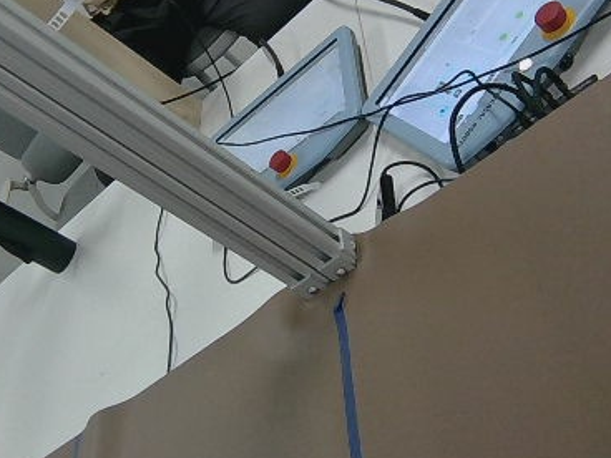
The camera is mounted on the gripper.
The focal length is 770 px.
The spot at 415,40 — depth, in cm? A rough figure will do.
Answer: 90 cm
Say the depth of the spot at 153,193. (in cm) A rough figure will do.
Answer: 58 cm
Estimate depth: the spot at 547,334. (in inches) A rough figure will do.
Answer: 19 in
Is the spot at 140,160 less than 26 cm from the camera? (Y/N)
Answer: N
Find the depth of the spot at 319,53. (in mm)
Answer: 1079 mm
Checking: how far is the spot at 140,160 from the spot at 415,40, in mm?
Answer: 453 mm
